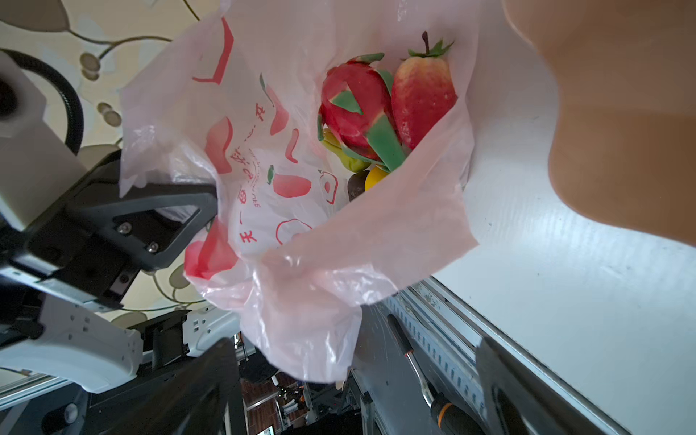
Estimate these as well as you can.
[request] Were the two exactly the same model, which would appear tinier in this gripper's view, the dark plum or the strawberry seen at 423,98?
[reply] The dark plum
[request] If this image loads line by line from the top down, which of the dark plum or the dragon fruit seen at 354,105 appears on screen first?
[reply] The dragon fruit
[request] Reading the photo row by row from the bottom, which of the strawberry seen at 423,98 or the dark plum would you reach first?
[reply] The dark plum
